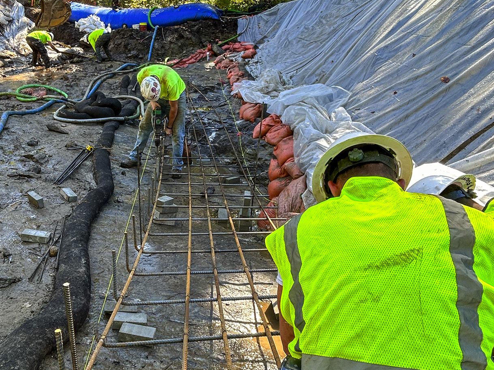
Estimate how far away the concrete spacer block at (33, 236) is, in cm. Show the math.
Edge pixels: (20, 234), (49, 238)
Real span ≈ 23.9 cm
Apparent span = √((49 - 20)² + (238 - 234)²) = 29 px
Focal length ≈ 380 px
Depth = focal length · real span / apparent span = 380 · 23.9 / 29 = 313.2 cm
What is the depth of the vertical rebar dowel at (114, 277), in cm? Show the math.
Edge pixels: (114, 249), (115, 299)
Real span ≈ 28.8 cm
Apparent span = √((115 - 114)² + (299 - 249)²) = 50 px
Depth = focal length · real span / apparent span = 380 · 28.8 / 50 = 218.9 cm
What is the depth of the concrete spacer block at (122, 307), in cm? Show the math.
Edge pixels: (104, 307), (137, 307)
Real span ≈ 21.1 cm
Apparent span = 137 - 104 = 33 px
Depth = focal length · real span / apparent span = 380 · 21.1 / 33 = 243.0 cm
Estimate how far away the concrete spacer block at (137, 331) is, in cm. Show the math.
Edge pixels: (118, 331), (155, 331)
Real span ≈ 20.1 cm
Apparent span = 155 - 118 = 37 px
Depth = focal length · real span / apparent span = 380 · 20.1 / 37 = 206.4 cm
